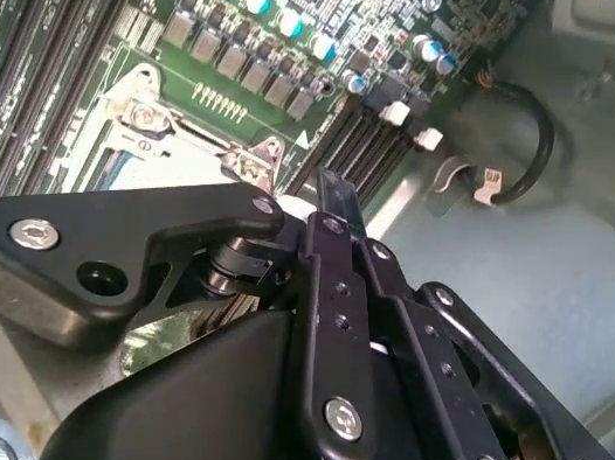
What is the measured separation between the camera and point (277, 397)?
7.1cm

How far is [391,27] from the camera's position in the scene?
0.177 metres

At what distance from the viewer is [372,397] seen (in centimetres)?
7.1

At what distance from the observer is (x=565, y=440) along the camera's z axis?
8.7cm

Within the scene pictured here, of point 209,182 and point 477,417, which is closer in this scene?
point 477,417

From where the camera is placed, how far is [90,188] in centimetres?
18.0

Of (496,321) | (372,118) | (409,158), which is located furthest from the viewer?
(409,158)

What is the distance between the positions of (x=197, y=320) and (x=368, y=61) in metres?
0.144

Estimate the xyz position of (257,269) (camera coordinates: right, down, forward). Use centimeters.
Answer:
(-1.2, 0.9, 10.8)

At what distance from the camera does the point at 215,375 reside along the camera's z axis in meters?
0.069

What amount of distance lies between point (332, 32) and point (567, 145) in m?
0.094

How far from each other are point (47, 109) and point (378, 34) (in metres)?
0.125

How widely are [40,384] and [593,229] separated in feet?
0.487

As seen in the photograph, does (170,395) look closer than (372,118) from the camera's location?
Yes

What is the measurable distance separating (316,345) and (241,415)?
0.016 metres

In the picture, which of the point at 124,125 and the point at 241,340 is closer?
the point at 241,340

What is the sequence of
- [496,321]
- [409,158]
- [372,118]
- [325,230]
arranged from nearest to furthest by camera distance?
[325,230], [496,321], [372,118], [409,158]

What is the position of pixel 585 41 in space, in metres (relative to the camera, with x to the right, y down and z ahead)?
(0.082, -0.055, 0.132)

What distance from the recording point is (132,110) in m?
0.167

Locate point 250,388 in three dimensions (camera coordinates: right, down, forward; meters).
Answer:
(-0.008, 0.024, 0.070)

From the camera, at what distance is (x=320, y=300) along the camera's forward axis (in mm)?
86

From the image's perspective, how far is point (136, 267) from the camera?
73 mm

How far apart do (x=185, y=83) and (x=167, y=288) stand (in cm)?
10.1
